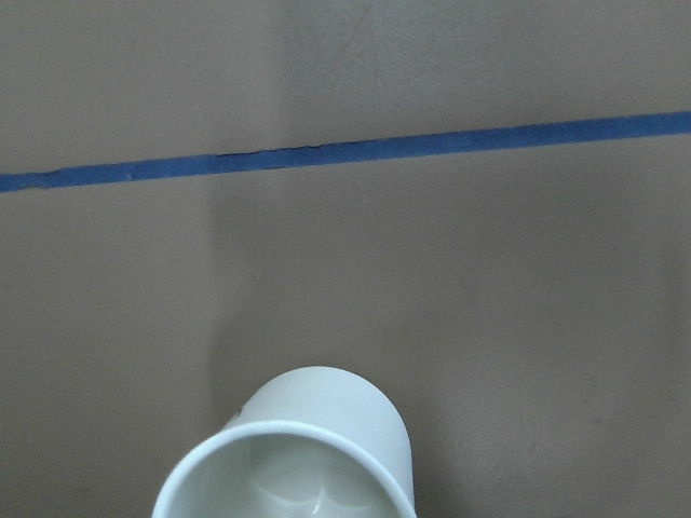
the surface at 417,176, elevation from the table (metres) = 0.000
